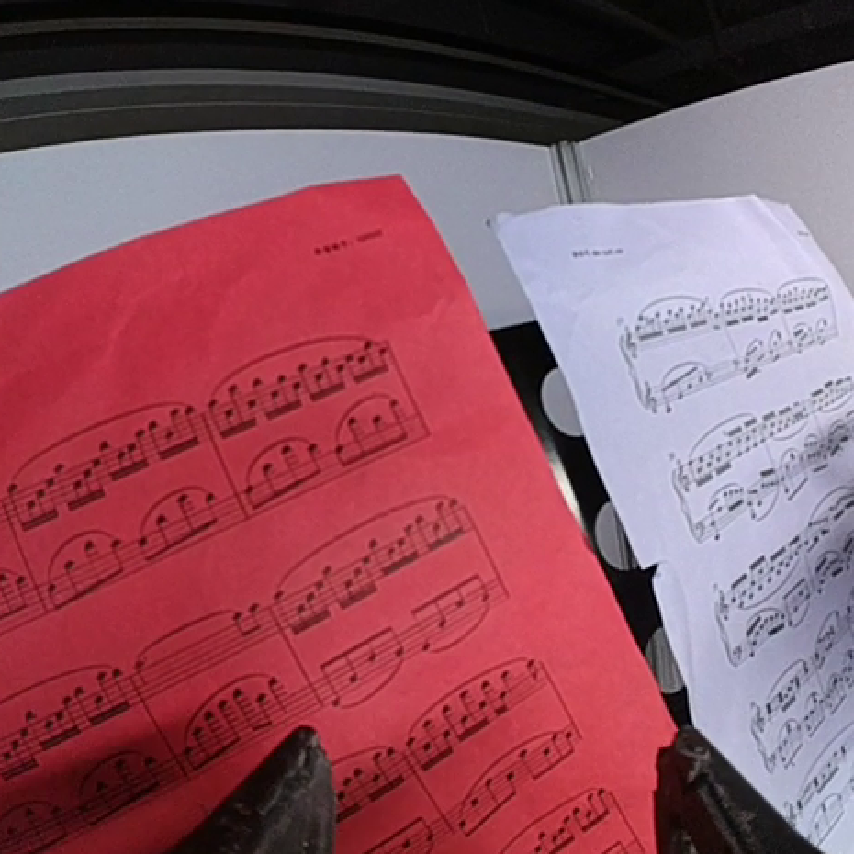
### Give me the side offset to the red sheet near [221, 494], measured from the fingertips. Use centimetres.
Maybe 6 centimetres left.

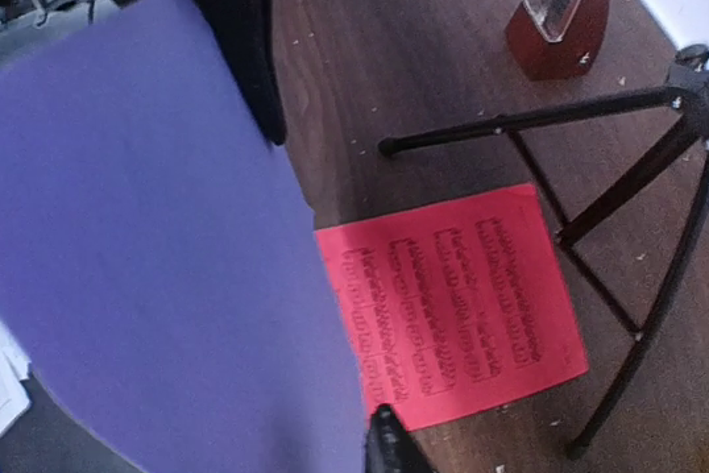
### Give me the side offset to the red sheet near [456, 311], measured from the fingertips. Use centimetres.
Maybe 14 centimetres right.

